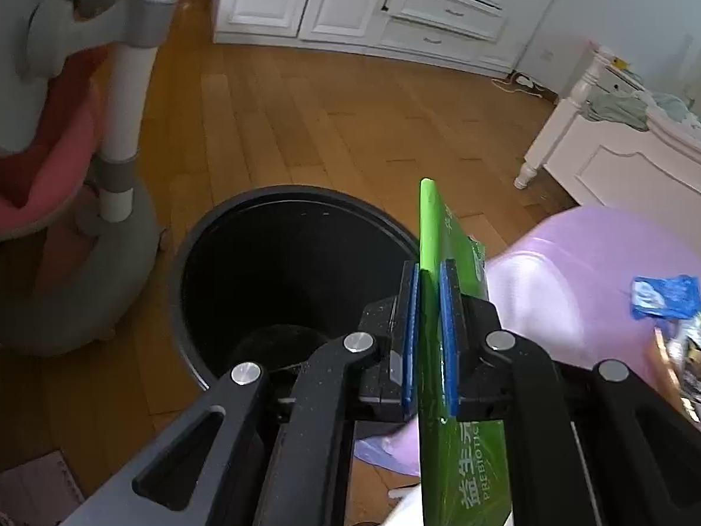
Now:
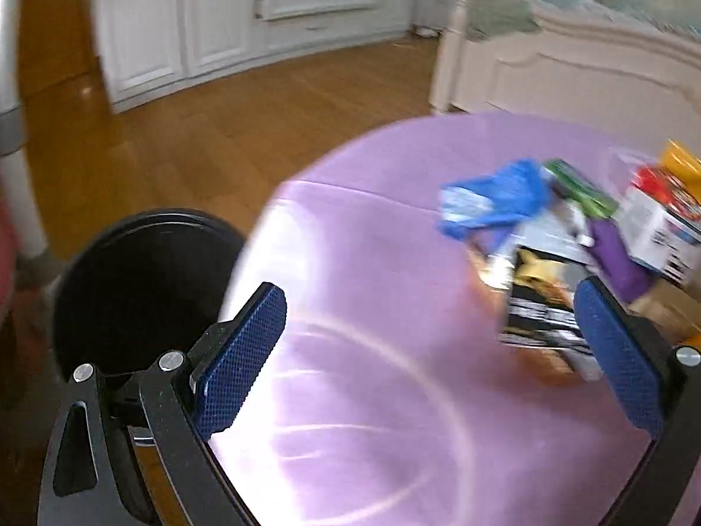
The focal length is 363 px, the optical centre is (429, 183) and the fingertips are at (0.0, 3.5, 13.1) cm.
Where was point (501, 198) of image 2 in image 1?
[670, 299]
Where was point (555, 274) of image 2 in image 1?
[700, 358]
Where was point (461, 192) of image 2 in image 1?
[644, 285]
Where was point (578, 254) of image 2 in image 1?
out of view
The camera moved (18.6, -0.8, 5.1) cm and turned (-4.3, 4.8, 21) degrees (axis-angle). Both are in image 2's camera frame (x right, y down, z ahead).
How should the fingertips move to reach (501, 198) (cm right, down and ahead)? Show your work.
Match in image 1: (670, 299)
Lens distortion: too large to triangulate
Estimated depth ~ 26.5 cm
Right of the camera = (x - centre x) * depth / focal length = (501 - 429) * 26.5 / 363 = 5.3 cm
Down from the camera = (y - centre y) * depth / focal length = (198 - 183) * 26.5 / 363 = 1.1 cm
From the fingertips = (right, down, depth) - fingertips = (5.3, 1.1, 26.5) - (0.0, 3.5, 13.1) = (5.3, -2.4, 13.4) cm
Between the fingers? no
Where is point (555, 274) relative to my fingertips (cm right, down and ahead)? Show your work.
Match in image 1: (700, 358)
Lens distortion: too large to triangulate
Estimated depth ~ 21.4 cm
Right of the camera ~ 8.0 cm
Down from the camera ~ 5.7 cm
From the fingertips = (right, down, depth) - fingertips = (8.0, 5.7, 21.4) - (0.0, 3.5, 13.1) = (8.0, 2.2, 8.3) cm
Between the fingers? no
